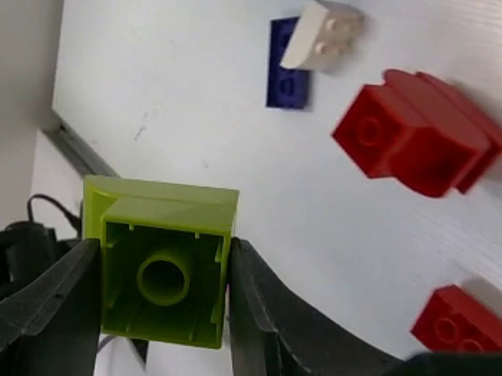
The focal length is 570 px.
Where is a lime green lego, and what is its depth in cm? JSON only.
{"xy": [164, 234], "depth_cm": 14.0}
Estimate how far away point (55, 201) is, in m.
0.778
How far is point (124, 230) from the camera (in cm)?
14.0
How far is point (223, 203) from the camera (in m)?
0.152
